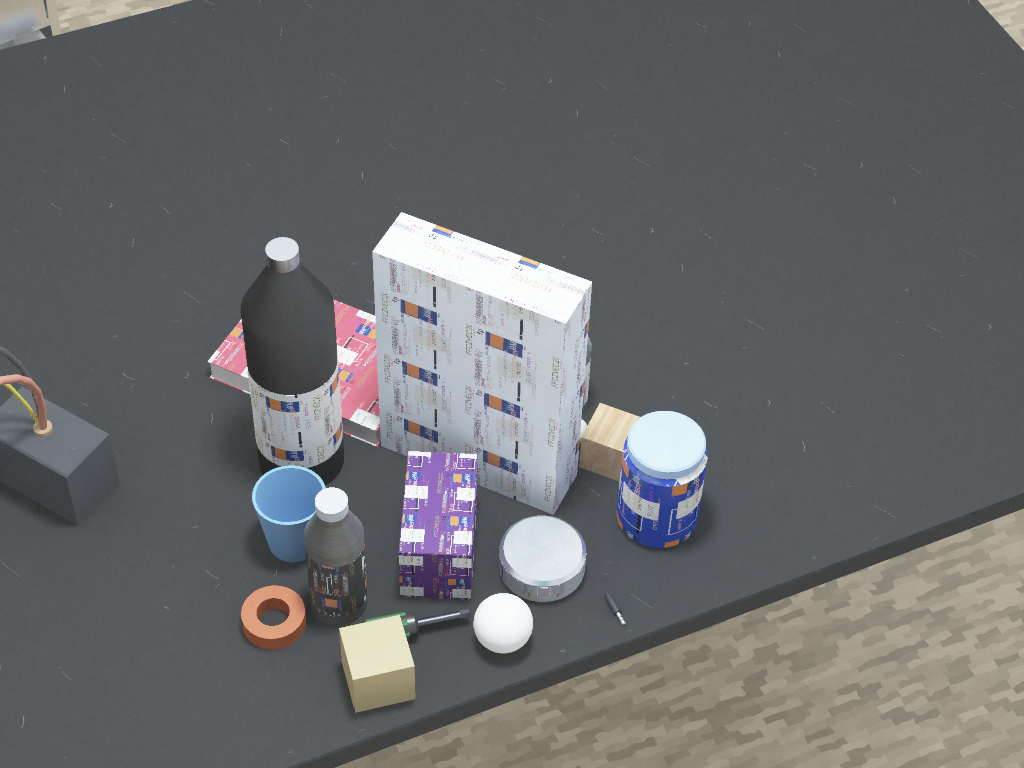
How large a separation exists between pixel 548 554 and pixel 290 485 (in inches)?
10.36

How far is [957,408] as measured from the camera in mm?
2136

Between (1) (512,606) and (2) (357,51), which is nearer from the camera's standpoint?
(1) (512,606)

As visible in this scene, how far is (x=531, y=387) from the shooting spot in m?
1.90

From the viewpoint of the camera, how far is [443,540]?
1.92 meters

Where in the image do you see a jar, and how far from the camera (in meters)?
(661, 479), 1.925 meters

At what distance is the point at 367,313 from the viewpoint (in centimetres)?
216.8

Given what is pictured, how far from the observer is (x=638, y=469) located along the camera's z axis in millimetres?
1933

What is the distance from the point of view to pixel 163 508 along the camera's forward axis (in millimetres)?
2028

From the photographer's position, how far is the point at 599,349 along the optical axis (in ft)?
7.15

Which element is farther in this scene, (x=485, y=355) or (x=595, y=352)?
(x=595, y=352)

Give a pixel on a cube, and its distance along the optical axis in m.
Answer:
(605, 441), 2.033 m

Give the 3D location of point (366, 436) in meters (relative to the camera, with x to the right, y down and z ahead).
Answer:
(-0.151, 0.054, 2.083)

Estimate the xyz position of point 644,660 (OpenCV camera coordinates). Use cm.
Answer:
(19.1, 39.8, 289.7)

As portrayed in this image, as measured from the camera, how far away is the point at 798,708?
2852mm

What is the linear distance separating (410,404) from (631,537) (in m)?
0.26

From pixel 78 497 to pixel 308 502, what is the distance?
0.743 ft

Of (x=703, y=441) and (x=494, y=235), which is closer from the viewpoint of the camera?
(x=703, y=441)

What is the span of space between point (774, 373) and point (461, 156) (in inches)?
18.64
